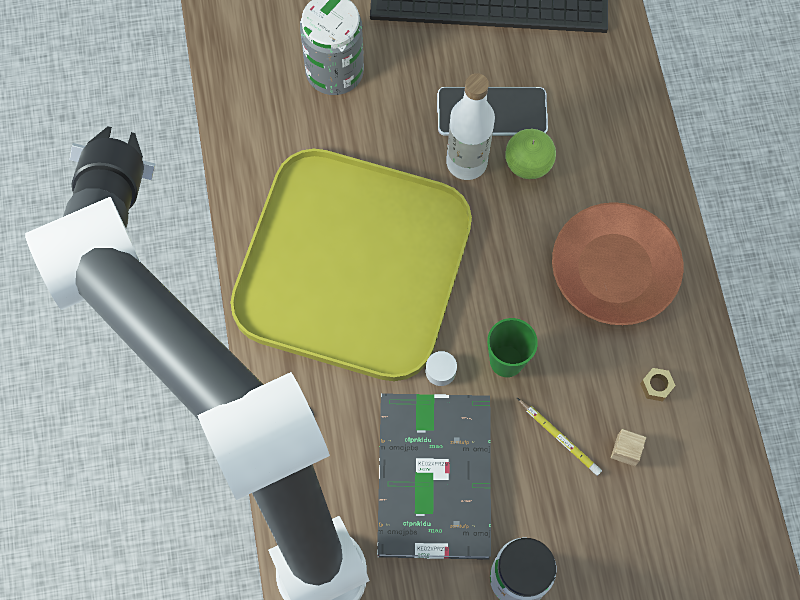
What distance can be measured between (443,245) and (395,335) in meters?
0.150

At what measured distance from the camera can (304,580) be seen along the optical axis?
5.050 ft

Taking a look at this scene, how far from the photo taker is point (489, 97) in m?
1.908

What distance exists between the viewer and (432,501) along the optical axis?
1692 millimetres

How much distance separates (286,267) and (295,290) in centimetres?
3.7

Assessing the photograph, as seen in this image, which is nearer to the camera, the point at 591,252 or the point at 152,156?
the point at 591,252

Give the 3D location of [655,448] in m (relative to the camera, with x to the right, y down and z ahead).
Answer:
(0.344, 0.200, 1.744)

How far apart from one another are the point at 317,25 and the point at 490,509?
699 millimetres

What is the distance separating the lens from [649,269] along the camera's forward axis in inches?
71.84

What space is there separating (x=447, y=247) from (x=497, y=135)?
19.2cm

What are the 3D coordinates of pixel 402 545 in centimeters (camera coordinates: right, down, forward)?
(0.3, 31.7, 167.3)

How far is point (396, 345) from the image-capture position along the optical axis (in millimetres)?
1786

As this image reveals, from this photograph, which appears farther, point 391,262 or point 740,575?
point 391,262

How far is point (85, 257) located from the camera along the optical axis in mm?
1326

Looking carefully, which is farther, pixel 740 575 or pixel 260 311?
pixel 260 311

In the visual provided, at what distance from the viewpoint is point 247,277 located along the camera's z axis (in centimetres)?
181.8

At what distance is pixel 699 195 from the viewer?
9.369 ft

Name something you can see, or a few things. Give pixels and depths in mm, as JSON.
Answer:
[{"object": "cylinder", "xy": [441, 368], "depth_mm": 1752}, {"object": "pen", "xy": [561, 438], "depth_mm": 1738}]
